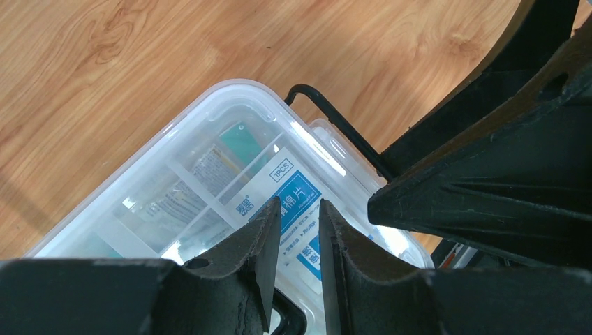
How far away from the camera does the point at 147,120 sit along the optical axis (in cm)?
26.4

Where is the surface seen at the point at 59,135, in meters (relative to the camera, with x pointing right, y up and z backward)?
(-0.204, 0.030, -0.251)

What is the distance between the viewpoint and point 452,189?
11.5cm

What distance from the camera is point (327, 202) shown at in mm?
138

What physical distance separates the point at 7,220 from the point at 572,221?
36.4 cm

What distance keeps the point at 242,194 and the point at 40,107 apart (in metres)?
0.215

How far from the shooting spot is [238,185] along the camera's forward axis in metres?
0.163

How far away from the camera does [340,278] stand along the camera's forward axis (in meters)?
0.075

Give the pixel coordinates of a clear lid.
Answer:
[210, 160]

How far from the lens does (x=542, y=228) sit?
0.360ft

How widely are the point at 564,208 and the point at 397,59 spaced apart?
0.248 meters

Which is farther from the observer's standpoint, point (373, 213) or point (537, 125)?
point (373, 213)

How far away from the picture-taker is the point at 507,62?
0.409 feet

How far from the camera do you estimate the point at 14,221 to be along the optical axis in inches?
9.65

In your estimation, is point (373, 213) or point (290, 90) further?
point (290, 90)

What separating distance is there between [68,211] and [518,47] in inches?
12.80

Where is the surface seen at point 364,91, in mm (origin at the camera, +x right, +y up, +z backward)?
(63, 79, -302)

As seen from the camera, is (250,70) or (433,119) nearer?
(433,119)
